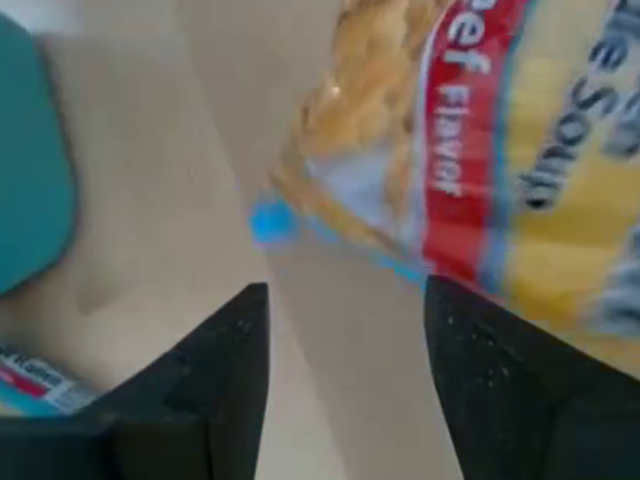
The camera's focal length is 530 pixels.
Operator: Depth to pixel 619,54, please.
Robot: 3.4 inches.
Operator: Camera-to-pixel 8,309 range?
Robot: 9.3 inches.
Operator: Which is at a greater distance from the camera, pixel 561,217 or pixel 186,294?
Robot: Pixel 186,294.
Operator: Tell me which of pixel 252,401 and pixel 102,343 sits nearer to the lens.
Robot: Pixel 252,401.
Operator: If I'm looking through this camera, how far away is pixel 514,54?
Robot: 3.6 inches.
